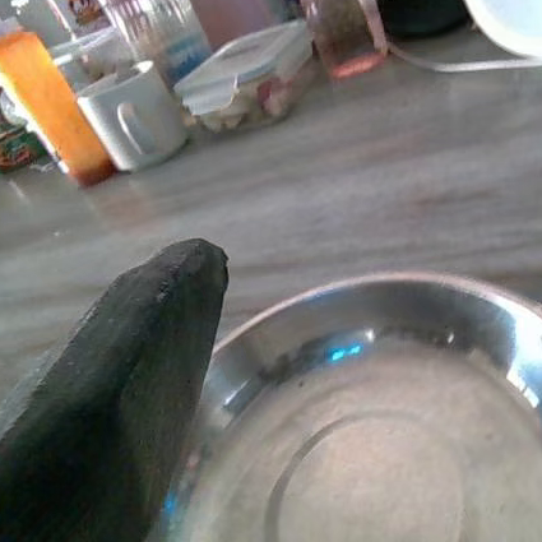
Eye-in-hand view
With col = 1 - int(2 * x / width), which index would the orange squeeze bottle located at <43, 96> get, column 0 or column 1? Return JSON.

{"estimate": "column 1"}

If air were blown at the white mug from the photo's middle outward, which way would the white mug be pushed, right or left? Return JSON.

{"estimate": "left"}

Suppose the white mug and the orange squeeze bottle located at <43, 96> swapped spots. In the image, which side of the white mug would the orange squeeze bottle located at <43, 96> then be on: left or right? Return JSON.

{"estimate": "right"}

